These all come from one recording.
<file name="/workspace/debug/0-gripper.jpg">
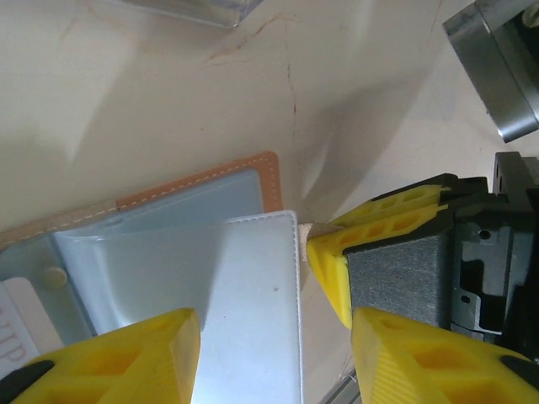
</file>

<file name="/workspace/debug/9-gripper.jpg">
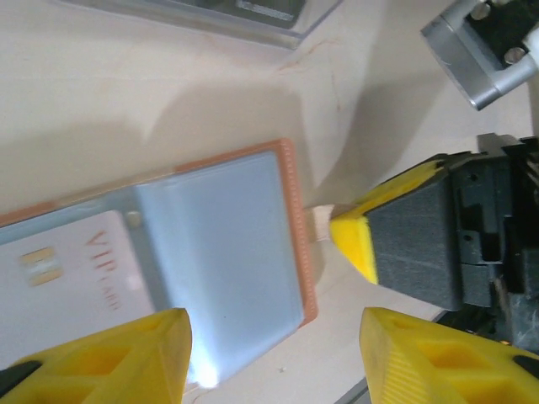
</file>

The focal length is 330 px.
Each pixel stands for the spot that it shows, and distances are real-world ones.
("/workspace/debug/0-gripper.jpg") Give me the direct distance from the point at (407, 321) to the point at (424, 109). 18.2 centimetres.
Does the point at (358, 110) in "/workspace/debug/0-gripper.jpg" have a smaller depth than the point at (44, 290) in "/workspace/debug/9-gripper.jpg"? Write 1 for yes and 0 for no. 0
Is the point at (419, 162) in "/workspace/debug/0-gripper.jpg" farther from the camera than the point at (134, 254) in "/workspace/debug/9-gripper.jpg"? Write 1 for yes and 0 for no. 1
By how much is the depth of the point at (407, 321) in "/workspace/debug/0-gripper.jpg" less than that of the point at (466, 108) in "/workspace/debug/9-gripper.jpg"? 18.3 centimetres.
